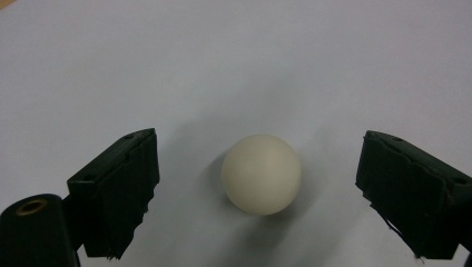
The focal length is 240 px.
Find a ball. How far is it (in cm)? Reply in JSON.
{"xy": [261, 169], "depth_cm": 10.8}
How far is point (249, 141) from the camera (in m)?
0.12
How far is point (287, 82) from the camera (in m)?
0.17
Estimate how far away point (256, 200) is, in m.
0.11
